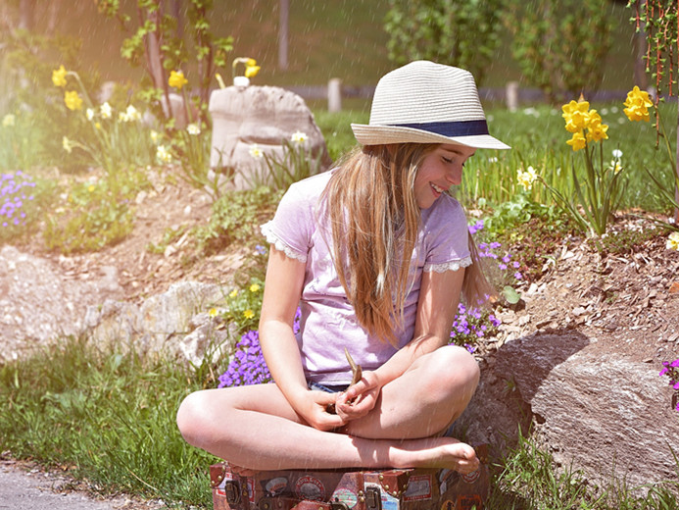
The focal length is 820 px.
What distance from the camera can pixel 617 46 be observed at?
2777 centimetres

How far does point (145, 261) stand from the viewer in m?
4.71

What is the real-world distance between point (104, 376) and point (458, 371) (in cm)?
217

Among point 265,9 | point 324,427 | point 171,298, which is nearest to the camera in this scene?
point 324,427

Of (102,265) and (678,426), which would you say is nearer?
(678,426)

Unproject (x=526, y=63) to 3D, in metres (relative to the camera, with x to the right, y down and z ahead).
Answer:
(3.10, -3.17, 13.50)

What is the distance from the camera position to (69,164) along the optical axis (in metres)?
5.65

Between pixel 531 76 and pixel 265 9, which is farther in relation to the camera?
pixel 265 9

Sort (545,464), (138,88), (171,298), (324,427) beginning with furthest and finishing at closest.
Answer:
(138,88) > (171,298) > (545,464) > (324,427)

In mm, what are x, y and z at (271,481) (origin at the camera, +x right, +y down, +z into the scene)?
(-213, 713, 2577)

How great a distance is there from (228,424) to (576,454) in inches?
49.9

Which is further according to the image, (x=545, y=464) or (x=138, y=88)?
(x=138, y=88)

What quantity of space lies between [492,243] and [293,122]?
1.86 m

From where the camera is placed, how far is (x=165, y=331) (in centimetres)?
413

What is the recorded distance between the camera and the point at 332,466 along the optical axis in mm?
2518

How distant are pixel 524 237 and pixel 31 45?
16.1ft

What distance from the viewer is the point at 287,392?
2.57 metres

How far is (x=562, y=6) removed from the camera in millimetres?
13492

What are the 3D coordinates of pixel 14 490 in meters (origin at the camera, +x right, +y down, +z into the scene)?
(-1.26, 0.92, 3.18)

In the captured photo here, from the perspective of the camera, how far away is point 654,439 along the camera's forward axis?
270 cm

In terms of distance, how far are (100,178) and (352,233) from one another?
128 inches

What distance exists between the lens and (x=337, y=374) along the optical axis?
2678 mm

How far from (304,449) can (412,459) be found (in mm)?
332
